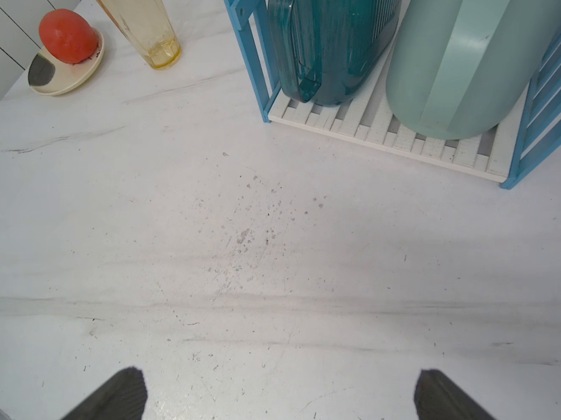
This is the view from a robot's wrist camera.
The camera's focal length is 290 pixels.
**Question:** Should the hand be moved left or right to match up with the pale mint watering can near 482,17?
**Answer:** right

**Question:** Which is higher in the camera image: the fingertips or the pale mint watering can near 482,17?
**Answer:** the pale mint watering can near 482,17

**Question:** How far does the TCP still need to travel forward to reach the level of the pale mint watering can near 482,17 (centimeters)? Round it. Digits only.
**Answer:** 15

